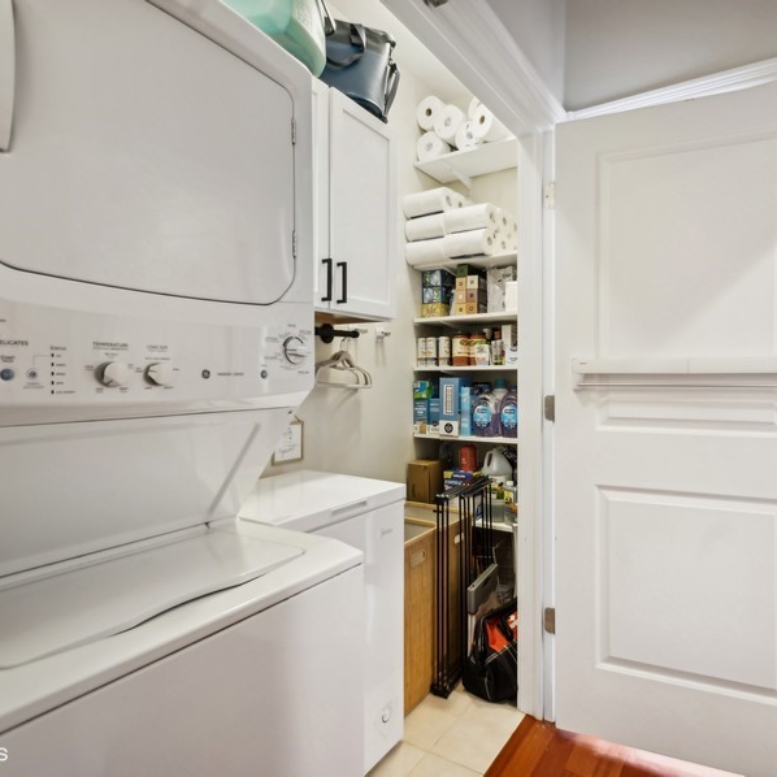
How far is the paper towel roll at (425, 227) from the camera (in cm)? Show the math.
Edge pixels: (404, 231), (444, 224)
True span ≈ 21.6 cm
Span in pixels = sqrt((444 - 404)^2 + (231 - 224)^2) = 41 px
Focal length ≈ 490 px
Distance from the camera = focal length * true span / span in pixels = 490 * 21.6 / 41 = 258.1 cm
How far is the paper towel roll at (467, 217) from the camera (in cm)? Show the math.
Edge pixels: (442, 220), (498, 211)
True span ≈ 28.4 cm
Span in pixels = sqrt((498 - 442)^2 + (220 - 211)^2) = 57 px
Distance from the camera = focal length * true span / span in pixels = 490 * 28.4 / 57 = 244.1 cm
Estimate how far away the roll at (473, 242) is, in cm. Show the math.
Edge pixels: (441, 246), (496, 241)
True span ≈ 27.5 cm
Span in pixels = sqrt((496 - 441)^2 + (246 - 241)^2) = 55 px
Distance from the camera = focal length * true span / span in pixels = 490 * 27.5 / 55 = 245.0 cm
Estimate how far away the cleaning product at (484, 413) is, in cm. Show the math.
Edge pixels: (484, 383), (484, 437)
True span ≈ 27.4 cm
Span in pixels = 437 - 383 = 54 px
Distance from the camera = focal length * true span / span in pixels = 490 * 27.4 / 54 = 248.6 cm
